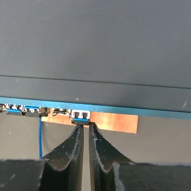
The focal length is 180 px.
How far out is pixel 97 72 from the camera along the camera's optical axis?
4.97 inches

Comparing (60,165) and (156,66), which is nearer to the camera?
(60,165)

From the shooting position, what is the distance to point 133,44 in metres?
0.125

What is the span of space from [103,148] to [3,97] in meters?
0.087

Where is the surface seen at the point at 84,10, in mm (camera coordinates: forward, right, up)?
(130, -8, 61)

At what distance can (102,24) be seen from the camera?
12.9 centimetres

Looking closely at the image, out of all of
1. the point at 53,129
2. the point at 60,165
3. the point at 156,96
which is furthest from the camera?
the point at 53,129

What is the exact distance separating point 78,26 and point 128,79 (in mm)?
53

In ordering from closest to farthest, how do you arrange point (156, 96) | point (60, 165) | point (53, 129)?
1. point (60, 165)
2. point (156, 96)
3. point (53, 129)

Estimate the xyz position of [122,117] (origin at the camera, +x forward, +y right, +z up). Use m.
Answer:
(0.410, 0.062, -0.050)

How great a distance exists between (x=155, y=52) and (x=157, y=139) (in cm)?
32.8

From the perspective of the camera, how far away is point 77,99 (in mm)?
126

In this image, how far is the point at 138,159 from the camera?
40.4cm

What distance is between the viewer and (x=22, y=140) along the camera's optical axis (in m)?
0.420

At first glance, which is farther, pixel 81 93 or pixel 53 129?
pixel 53 129

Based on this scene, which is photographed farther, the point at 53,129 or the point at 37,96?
the point at 53,129

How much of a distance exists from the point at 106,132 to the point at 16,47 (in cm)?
31.9

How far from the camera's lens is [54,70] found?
0.424 ft

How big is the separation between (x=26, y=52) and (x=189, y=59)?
11.5cm

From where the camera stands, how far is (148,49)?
124 millimetres

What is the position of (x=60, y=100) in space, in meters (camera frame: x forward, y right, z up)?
(0.128, -0.025, -0.004)

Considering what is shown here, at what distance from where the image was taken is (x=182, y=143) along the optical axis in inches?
15.93
